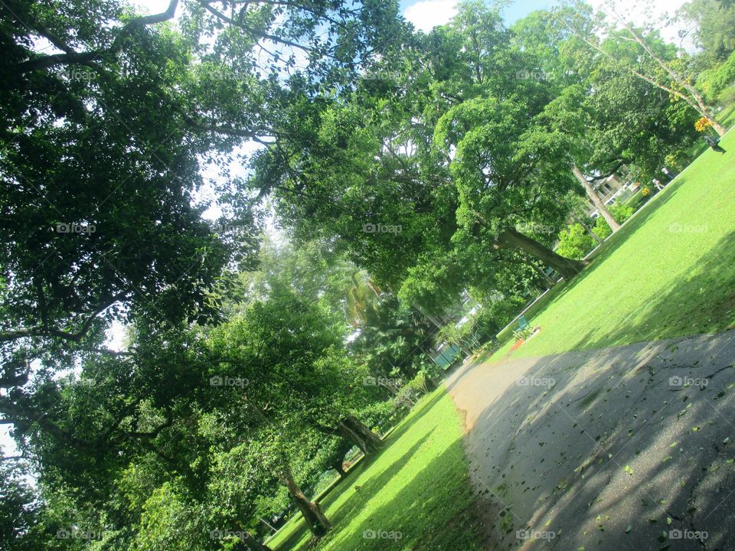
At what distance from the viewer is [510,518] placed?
5625 millimetres

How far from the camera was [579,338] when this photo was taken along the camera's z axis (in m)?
12.4

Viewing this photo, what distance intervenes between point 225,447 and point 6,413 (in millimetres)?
4490

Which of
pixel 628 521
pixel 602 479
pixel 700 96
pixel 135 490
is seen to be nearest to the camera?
pixel 628 521

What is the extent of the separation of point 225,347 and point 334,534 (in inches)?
310

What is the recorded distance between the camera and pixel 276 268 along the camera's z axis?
91.7 ft

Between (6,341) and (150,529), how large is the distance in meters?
5.51

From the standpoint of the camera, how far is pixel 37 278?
22.2 feet

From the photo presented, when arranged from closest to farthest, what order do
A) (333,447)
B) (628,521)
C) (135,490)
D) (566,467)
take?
(628,521) → (566,467) → (135,490) → (333,447)

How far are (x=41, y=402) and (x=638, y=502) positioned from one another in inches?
373

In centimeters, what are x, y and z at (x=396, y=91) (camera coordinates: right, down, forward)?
(62, -385, 935)

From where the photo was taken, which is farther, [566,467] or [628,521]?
[566,467]

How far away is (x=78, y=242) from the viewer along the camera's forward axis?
663 cm

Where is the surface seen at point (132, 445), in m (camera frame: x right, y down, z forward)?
(-4.63, 3.34, 8.82)

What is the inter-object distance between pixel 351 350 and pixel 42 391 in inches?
1223

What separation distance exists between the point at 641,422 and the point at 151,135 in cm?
855

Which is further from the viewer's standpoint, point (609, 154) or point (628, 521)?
point (609, 154)

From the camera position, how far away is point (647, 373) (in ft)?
21.5

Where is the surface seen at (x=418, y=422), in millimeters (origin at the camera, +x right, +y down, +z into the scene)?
(2895, 8338, 25438)

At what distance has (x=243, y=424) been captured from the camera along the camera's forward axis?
10711 millimetres

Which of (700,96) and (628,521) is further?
(700,96)

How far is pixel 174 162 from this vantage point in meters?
8.43

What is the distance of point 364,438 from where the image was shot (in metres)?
27.0
